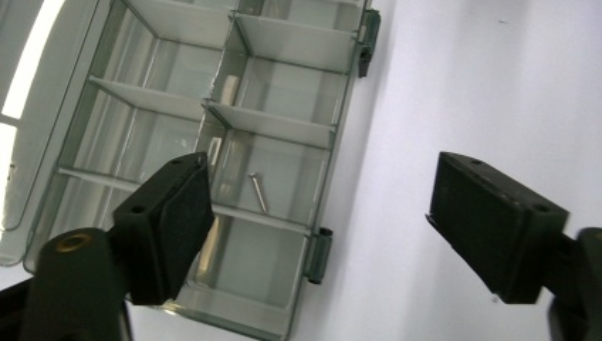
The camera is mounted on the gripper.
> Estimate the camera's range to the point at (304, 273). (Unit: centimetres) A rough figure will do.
14 centimetres.
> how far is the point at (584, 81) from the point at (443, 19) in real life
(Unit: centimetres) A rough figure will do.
9 centimetres.
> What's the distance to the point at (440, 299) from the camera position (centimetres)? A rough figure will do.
17 centimetres.
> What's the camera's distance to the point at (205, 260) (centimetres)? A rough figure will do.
18 centimetres.
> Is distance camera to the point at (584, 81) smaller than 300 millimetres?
Yep.
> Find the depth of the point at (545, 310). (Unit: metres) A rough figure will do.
0.17 metres.
